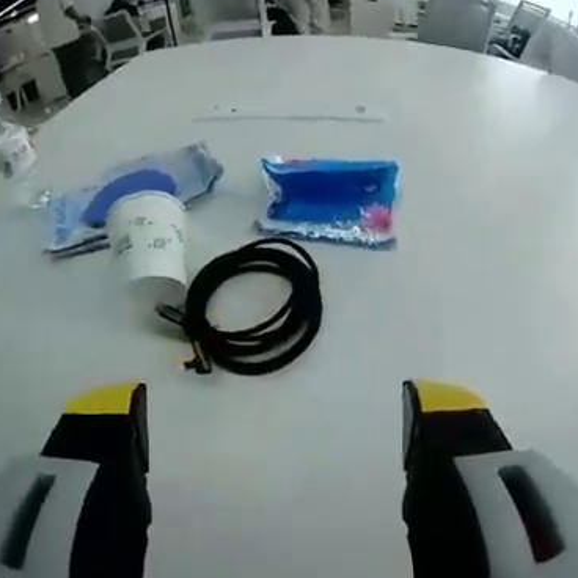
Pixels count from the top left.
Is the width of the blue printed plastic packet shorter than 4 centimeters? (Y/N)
N

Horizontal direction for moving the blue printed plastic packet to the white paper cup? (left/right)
left

